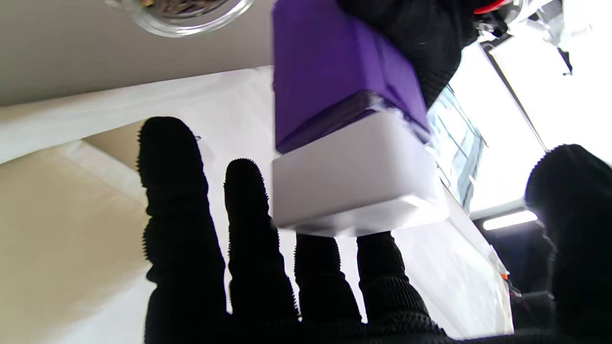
Prompt: Less than 38 mm between the lens and the lid at pixel column 358, row 186?
A) Yes
B) No
Response: B)

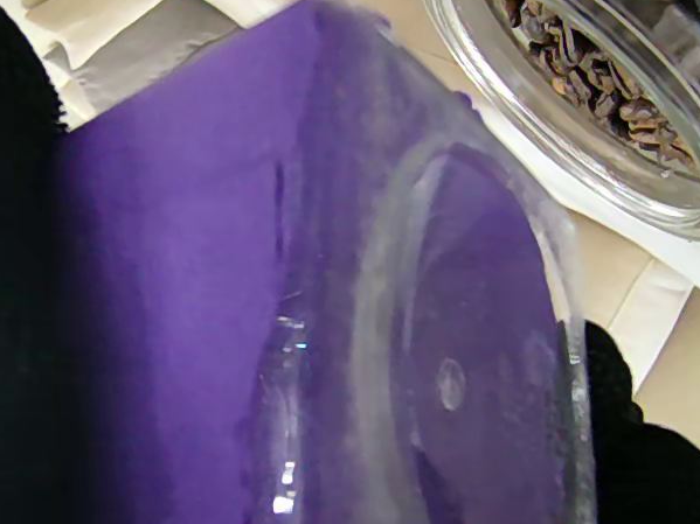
Prompt: Less than 1000 mm between the lens and the point at column 659, row 290?
A) Yes
B) No
Response: A)

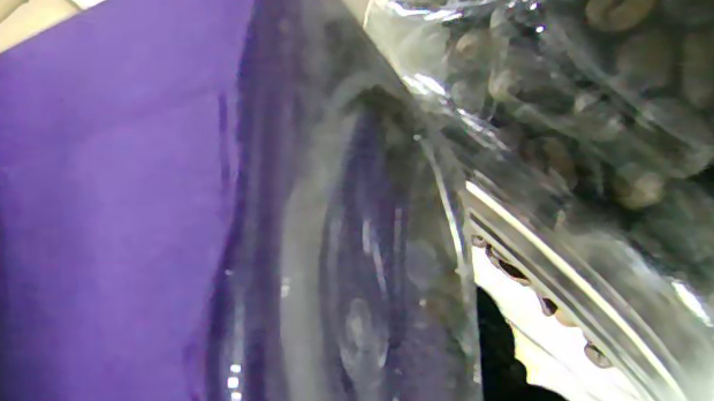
Prompt: Less than 200 mm between the lens and the point at column 692, row 125?
A) No
B) Yes
Response: B)

